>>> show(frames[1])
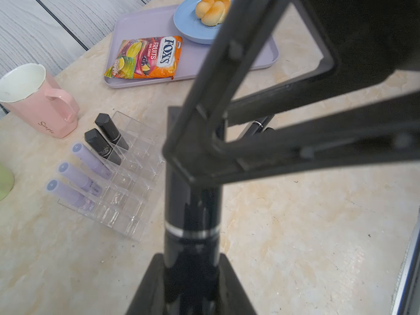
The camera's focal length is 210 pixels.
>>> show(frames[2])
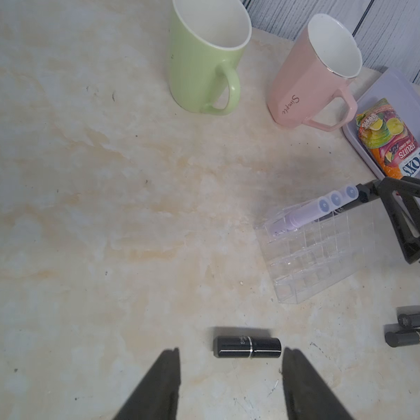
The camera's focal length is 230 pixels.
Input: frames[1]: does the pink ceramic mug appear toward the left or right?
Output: left
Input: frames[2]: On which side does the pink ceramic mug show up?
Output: right
